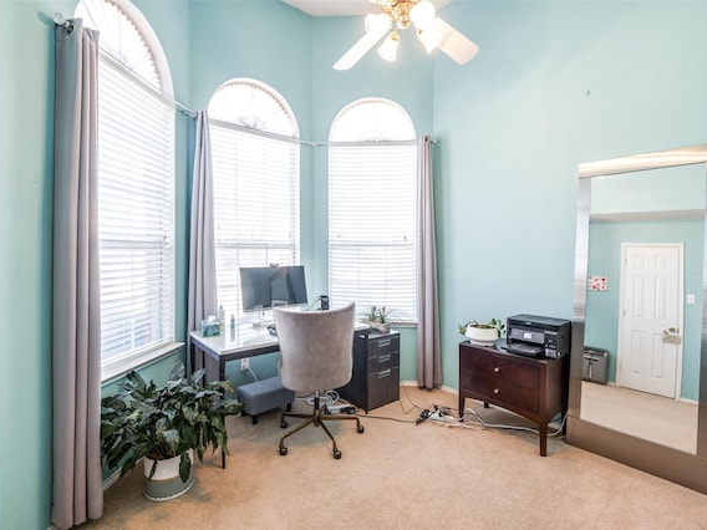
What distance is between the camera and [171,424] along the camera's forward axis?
1874 mm

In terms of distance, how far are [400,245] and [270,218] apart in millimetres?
1329

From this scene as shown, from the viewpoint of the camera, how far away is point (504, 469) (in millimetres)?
2180

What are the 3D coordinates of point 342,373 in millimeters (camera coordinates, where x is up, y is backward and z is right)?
(-758, -2473, -70)

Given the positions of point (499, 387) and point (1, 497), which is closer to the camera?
point (1, 497)

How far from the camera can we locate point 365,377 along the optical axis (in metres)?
3.04

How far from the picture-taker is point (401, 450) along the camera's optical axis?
7.90 ft

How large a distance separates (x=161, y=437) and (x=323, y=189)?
2.58 metres

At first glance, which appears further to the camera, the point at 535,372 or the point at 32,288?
the point at 535,372

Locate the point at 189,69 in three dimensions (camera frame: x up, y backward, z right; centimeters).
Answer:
(160, -293, -133)

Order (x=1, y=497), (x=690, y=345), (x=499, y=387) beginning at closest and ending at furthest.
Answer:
(x=1, y=497) → (x=690, y=345) → (x=499, y=387)

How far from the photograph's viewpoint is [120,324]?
7.58 ft

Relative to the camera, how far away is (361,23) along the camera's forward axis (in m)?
3.59

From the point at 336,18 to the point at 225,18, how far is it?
1121mm

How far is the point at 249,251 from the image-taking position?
11.1 feet

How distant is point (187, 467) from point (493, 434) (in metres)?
2.06

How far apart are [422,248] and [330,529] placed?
2364 millimetres

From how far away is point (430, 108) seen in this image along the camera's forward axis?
3.54m

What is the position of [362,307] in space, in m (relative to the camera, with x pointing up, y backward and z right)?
(-0.45, -3.71, 0.10)

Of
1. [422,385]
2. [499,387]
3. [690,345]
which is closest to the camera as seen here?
[690,345]

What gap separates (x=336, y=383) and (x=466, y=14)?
3.42 meters

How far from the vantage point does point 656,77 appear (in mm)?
2210

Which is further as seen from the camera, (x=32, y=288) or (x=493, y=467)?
(x=493, y=467)
